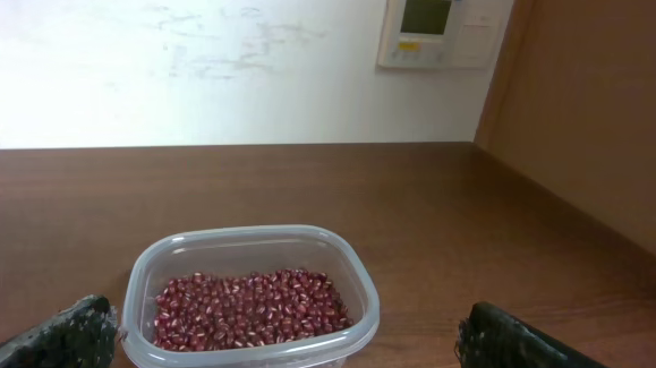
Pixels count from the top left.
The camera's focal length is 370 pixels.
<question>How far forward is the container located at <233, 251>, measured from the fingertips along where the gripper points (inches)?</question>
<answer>about 6.8 in</answer>
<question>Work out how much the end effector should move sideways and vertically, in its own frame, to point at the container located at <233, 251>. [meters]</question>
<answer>0.048 m to the left / 0.101 m down</answer>
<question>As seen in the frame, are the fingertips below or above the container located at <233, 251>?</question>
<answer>below</answer>
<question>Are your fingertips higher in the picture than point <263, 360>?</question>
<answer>yes</answer>
